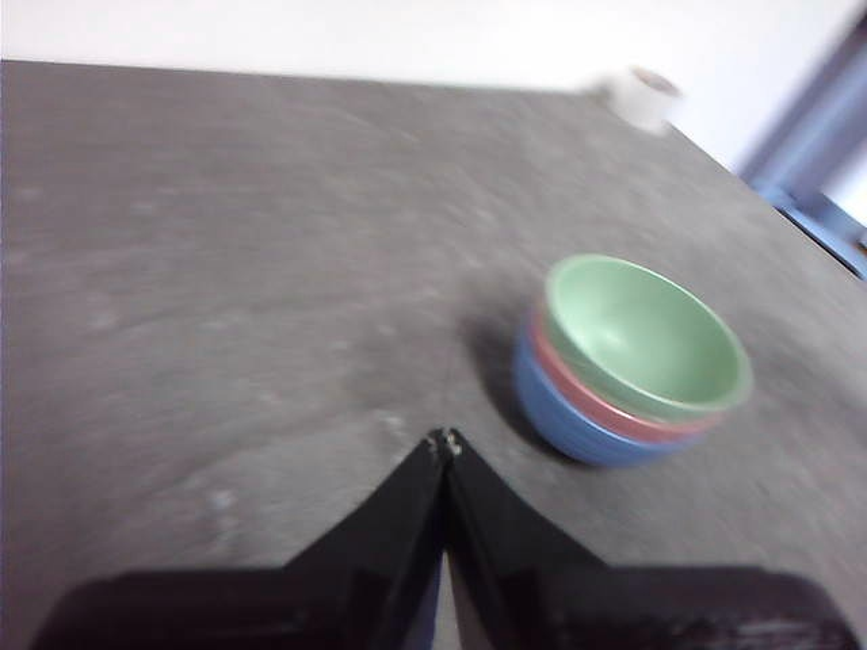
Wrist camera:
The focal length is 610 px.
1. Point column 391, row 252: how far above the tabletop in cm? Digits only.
0.0
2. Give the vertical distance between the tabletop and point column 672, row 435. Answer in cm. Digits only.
9.0
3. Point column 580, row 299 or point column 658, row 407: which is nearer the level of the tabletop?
point column 580, row 299
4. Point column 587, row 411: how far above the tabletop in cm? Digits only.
8.1
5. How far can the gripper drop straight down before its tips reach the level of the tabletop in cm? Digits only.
24.5
